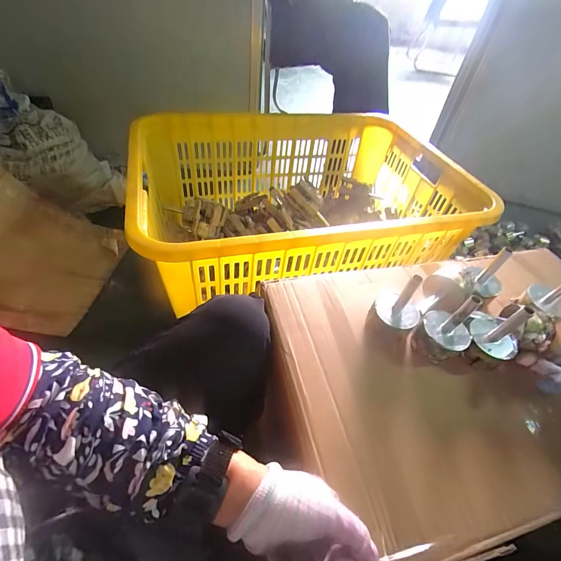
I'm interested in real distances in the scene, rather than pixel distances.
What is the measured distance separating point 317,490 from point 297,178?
989 millimetres

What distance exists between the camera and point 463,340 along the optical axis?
406mm

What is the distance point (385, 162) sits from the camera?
1086 mm

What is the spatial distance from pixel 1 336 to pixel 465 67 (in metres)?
1.761

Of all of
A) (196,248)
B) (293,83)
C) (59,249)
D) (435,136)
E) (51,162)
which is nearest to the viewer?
(196,248)

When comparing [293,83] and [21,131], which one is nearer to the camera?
[21,131]

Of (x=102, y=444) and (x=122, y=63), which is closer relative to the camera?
(x=102, y=444)

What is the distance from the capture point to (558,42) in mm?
1145

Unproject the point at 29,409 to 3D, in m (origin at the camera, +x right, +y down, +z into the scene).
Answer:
(-0.189, 0.097, 0.236)

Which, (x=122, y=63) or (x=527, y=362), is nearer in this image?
(x=527, y=362)

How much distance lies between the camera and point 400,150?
39.92 inches

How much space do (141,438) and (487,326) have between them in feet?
1.430

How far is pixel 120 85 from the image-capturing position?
1.061 meters

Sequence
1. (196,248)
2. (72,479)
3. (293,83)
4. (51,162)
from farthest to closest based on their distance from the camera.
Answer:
(293,83)
(51,162)
(196,248)
(72,479)

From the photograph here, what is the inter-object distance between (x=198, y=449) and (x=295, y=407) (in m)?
0.157

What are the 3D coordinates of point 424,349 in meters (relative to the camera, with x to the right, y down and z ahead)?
(0.192, 0.092, 0.419)

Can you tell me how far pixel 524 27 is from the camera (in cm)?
114.1

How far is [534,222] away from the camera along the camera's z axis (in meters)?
1.309

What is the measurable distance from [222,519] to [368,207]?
3.247 ft

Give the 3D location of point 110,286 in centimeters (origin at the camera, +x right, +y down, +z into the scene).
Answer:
(-48.7, 1.7, 90.4)

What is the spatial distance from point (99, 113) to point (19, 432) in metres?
1.278

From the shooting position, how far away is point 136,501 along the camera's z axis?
0.244m

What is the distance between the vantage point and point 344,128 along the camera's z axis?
1.041 meters
